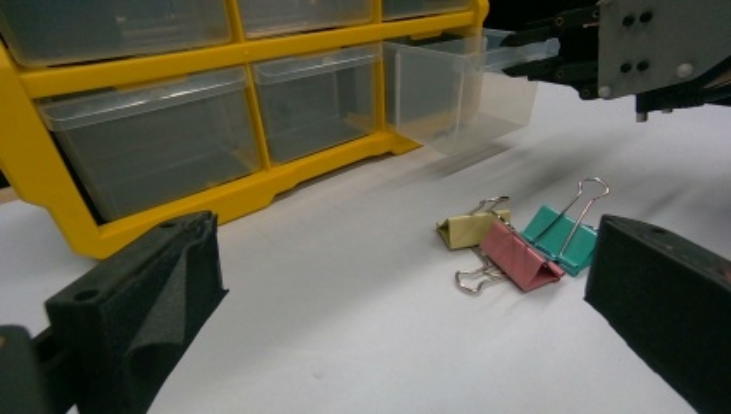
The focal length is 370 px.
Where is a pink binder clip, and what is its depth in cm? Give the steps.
Position in the image: (531, 271)
Edges: (488, 232), (545, 282)
Size in the image = sqrt((545 - 488)^2 + (282 - 232)^2) = 76 px
Physical size: about 4.1 cm
Depth = focal length * physical size / size in the image = 370 * 4.1 / 76 = 20.0 cm
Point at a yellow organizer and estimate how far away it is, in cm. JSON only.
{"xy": [33, 168], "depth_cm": 19.8}
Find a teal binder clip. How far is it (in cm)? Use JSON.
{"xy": [557, 233], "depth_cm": 22.8}
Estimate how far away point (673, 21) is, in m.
0.172
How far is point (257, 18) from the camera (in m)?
0.253
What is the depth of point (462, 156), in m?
0.369
